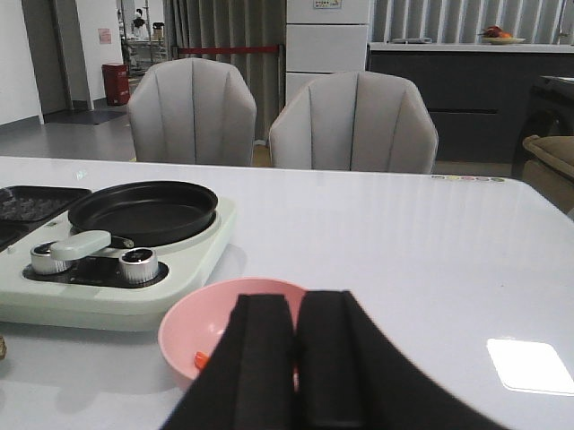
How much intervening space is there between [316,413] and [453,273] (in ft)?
1.633

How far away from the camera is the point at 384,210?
0.712 metres

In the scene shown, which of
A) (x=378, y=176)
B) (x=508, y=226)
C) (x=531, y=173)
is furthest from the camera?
(x=531, y=173)

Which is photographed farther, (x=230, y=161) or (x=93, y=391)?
(x=230, y=161)

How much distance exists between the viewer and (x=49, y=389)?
356 mm

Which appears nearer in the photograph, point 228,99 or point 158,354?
point 158,354

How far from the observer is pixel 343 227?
0.651 metres

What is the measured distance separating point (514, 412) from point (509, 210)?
1.486ft

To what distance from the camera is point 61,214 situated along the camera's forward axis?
534mm

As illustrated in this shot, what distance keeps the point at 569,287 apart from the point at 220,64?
1.580m

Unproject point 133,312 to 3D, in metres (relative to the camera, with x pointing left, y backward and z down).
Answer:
(0.127, -0.372, 0.090)

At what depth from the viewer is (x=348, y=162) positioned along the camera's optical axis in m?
1.370

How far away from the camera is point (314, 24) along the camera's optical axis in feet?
10.205

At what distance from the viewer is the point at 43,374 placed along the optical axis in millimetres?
370

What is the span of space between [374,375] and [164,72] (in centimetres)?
183.6

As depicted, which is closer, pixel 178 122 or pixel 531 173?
pixel 531 173

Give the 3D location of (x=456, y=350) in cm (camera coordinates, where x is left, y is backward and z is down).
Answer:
(-15.5, -40.2, 13.2)

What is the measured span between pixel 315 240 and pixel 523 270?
258mm

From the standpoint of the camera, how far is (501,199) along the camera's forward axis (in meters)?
0.768

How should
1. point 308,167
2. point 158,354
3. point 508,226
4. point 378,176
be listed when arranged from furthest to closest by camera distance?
point 308,167, point 378,176, point 508,226, point 158,354

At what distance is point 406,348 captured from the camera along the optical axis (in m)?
0.403

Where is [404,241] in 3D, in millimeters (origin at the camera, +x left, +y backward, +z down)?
(-166, -612, 51)

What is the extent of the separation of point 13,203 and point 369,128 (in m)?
0.986
